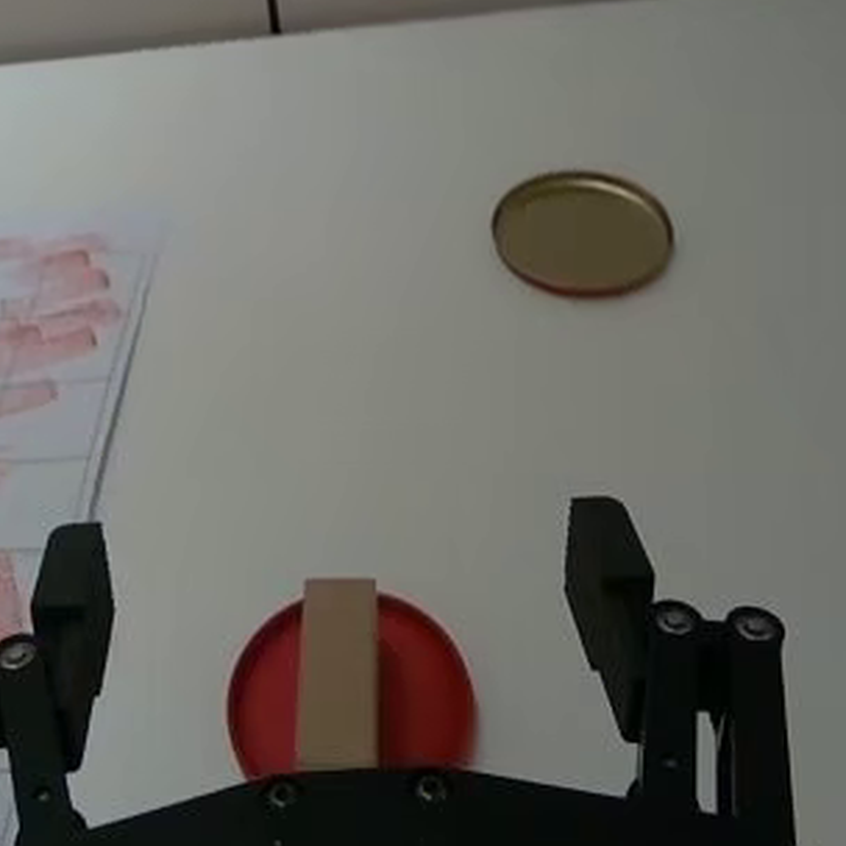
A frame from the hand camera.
> Hey, how wide's the gold round lid seen at (585,235)? No need to be exact.
approx. 65 mm
> Give the depth of the gold round lid seen at (585,235) relative to the camera. No need to be exact.
approx. 406 mm
